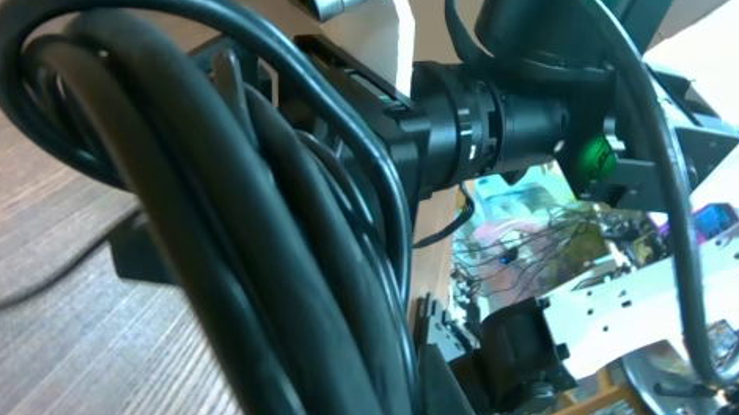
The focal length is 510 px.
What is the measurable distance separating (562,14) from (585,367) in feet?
1.079

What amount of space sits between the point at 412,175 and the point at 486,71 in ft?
0.253

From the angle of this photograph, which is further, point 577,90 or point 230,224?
point 577,90

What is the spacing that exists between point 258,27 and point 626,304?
0.414m

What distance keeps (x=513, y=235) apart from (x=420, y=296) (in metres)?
2.113

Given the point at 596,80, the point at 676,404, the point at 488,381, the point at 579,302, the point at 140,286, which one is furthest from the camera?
the point at 676,404

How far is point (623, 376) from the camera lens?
5.567ft

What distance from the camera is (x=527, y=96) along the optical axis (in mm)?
224

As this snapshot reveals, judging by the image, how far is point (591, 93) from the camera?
0.224 metres

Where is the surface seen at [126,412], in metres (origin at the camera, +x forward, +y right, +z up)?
(0.310, -0.143, -0.121)

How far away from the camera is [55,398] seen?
0.287 metres

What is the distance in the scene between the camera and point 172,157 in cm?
6.4

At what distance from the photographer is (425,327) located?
57.7cm

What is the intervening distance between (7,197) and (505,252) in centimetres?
251.5

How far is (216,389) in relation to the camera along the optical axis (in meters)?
0.363

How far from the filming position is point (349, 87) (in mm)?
179

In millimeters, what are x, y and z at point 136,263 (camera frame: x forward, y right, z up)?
(148, -66, -16)

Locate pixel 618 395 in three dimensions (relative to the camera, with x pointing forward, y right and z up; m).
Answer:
(1.722, 0.857, -0.646)

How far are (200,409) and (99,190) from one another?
170 millimetres

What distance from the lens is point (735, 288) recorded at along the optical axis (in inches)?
14.89

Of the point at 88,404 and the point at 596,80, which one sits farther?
the point at 88,404

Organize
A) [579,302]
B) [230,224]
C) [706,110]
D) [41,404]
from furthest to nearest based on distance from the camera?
[579,302] → [41,404] → [706,110] → [230,224]

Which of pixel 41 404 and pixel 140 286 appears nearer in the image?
pixel 41 404
